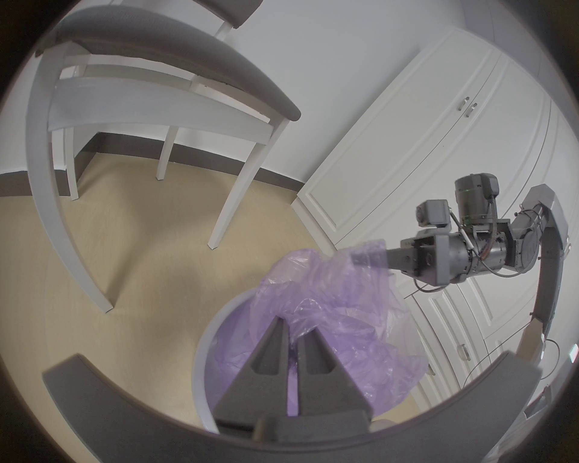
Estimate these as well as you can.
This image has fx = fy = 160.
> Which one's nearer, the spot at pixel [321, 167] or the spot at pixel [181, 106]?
spot at pixel [181, 106]
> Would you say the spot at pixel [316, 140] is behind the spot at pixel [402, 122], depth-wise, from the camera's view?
yes
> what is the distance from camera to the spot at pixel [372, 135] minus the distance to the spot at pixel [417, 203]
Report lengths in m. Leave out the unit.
0.108
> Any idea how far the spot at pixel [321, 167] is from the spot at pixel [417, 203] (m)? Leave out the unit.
0.528
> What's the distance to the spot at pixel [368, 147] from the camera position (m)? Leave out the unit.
0.662
